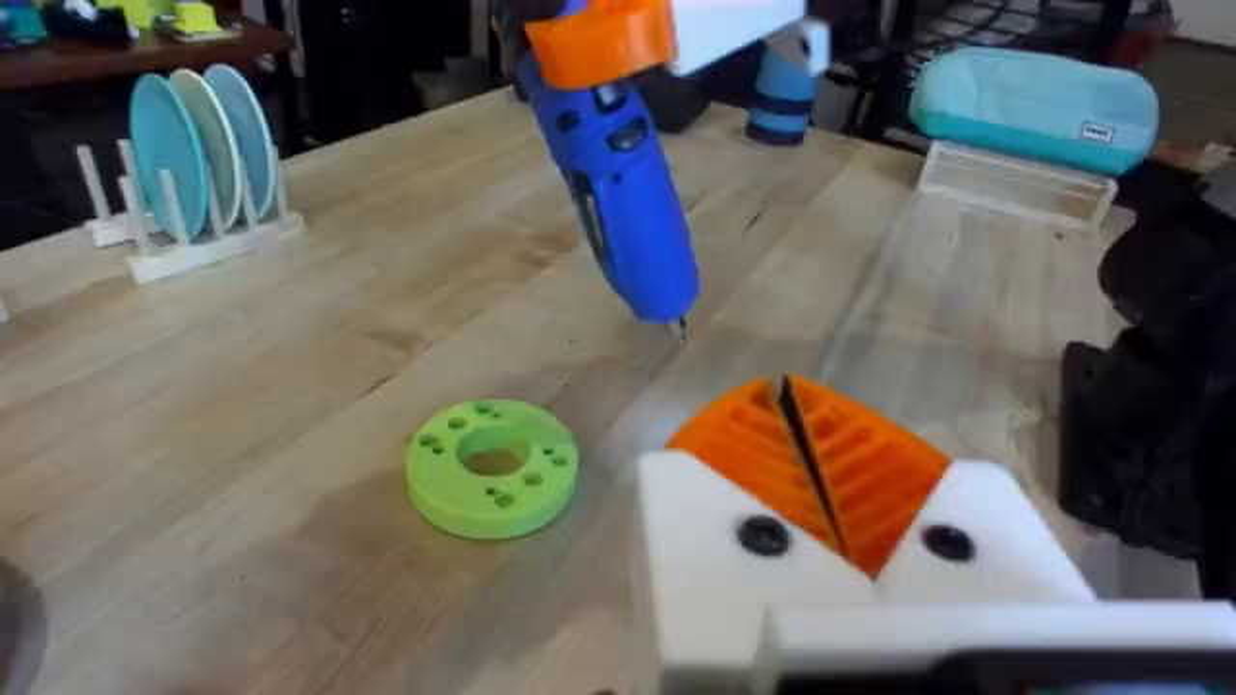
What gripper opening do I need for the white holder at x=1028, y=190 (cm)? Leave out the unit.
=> 5.5
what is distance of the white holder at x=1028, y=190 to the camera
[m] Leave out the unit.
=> 0.751
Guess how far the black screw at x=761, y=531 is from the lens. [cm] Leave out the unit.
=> 11.4
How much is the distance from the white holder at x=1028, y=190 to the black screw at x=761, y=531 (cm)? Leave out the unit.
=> 78.9
